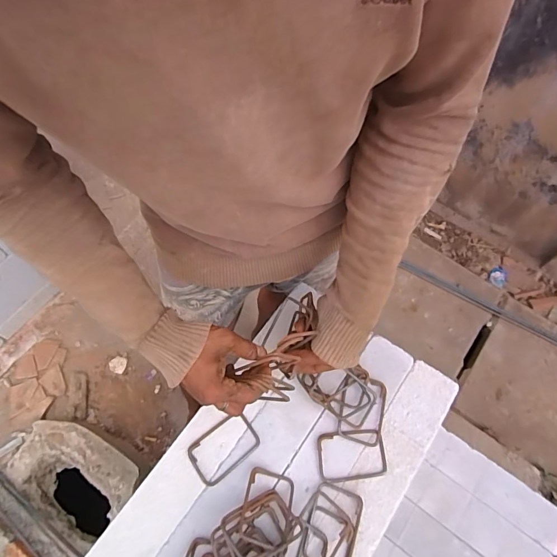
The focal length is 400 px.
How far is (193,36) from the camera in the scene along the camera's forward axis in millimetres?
214

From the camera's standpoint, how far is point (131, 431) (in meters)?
1.175

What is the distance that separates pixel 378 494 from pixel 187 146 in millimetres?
502

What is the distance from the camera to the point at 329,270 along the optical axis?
0.720m

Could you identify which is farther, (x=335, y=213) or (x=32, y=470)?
(x=32, y=470)

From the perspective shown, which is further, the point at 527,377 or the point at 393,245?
the point at 527,377

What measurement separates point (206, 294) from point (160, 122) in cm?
38.7

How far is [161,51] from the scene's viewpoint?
0.703ft

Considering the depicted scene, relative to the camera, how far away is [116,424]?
46.62 inches

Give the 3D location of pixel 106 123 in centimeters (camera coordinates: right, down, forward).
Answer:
(-11.2, -10.1, 25.9)

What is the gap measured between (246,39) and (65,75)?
10.3 centimetres

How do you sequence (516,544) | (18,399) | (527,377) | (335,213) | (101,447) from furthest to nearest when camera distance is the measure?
1. (527,377)
2. (18,399)
3. (101,447)
4. (516,544)
5. (335,213)

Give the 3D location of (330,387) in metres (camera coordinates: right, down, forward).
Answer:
(0.079, 0.164, 0.598)

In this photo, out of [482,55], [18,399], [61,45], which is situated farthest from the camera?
[18,399]

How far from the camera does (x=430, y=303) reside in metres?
1.544

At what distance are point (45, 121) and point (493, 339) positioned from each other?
1549 mm

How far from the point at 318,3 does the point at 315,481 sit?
536 mm

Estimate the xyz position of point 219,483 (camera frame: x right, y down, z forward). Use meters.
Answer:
(-0.080, 0.277, 0.537)

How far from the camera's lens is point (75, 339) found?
1.292 metres

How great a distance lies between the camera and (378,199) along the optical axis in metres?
0.425

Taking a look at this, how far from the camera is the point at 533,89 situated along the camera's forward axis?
118.2cm

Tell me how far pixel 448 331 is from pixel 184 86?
57.87 inches

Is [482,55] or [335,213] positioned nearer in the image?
[482,55]
